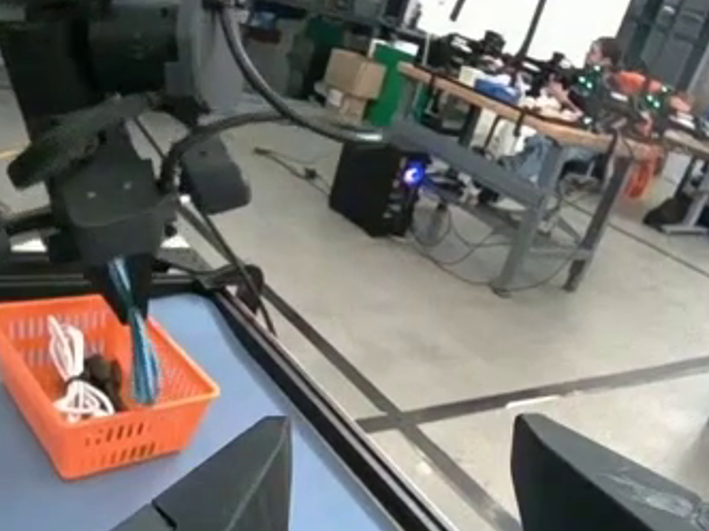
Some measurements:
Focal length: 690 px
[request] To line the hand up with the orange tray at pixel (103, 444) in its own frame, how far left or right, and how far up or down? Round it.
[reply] left 7 inches; down 7 inches
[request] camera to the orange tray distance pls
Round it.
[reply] 17 inches
